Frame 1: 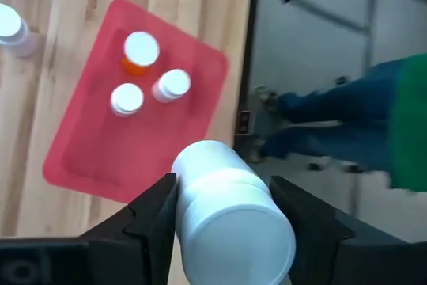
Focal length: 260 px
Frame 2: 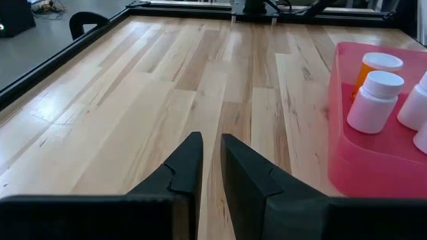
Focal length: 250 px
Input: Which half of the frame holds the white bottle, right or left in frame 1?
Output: Left.
